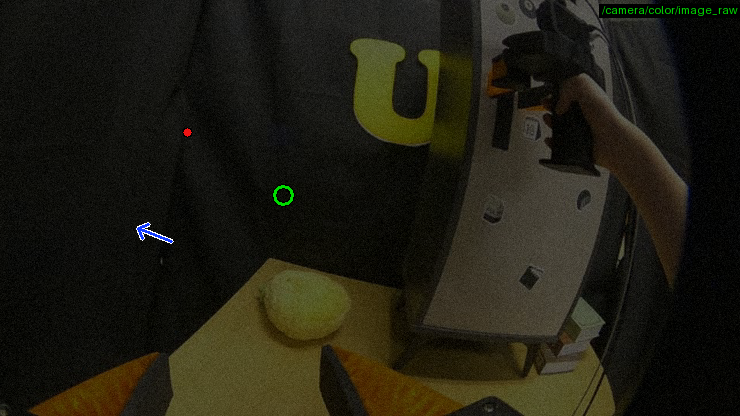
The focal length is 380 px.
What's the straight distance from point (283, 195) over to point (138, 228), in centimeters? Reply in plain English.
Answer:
~49.9 cm
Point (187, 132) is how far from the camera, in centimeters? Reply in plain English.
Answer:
101.9 cm or so.
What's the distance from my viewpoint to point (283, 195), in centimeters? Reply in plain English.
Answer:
Maybe 106.9 cm.
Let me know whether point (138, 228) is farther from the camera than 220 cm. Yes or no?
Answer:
No.
